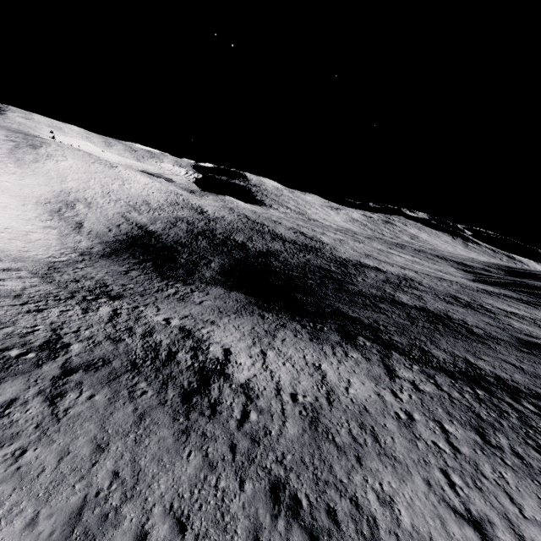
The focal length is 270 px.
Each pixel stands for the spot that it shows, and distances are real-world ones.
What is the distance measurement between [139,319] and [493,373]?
1205 inches

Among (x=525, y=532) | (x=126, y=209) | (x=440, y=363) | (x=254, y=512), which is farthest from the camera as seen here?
(x=126, y=209)

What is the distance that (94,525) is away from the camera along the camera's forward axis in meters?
7.35

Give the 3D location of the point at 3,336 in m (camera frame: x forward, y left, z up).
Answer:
(16.22, 15.99, -3.98)

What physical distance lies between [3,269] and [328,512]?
41239mm

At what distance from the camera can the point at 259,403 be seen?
46.2ft

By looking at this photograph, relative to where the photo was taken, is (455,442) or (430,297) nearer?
(455,442)

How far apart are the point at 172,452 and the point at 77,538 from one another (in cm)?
341

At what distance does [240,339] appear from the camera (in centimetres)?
2269

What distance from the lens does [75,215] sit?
63.7 metres

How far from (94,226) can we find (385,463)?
71.8 metres

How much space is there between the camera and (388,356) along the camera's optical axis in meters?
23.1

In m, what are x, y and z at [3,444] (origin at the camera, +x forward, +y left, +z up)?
(9.18, 9.05, -5.90)

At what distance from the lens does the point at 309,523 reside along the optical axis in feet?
27.8

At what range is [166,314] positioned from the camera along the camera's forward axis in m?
26.8

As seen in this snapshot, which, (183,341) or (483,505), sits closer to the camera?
(483,505)

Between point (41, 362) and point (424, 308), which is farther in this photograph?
point (424, 308)

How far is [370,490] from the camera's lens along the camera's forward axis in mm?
10047

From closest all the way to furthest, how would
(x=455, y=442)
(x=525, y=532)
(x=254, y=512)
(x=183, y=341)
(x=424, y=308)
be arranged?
(x=254, y=512)
(x=525, y=532)
(x=455, y=442)
(x=183, y=341)
(x=424, y=308)

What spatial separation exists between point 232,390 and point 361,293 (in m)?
33.5

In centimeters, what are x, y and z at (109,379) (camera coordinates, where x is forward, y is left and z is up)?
(1390, 827, -562)

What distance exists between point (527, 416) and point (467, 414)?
175 inches

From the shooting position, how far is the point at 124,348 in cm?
1766
